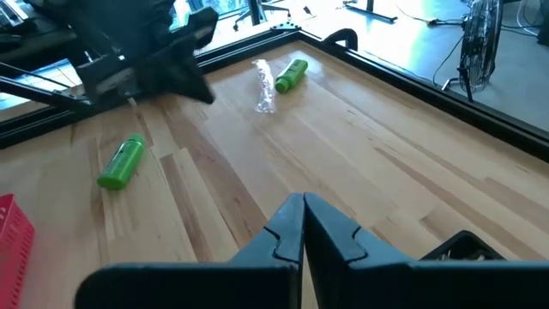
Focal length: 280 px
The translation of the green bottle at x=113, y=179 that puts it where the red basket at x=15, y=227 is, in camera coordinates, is 7.3 centimeters to the left, 4.8 centimeters down and 6.5 centimeters back.
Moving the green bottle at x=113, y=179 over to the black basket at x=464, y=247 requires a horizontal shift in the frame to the right.
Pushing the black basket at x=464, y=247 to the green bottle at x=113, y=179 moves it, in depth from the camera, farther
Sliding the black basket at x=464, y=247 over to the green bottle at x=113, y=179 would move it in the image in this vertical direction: up.
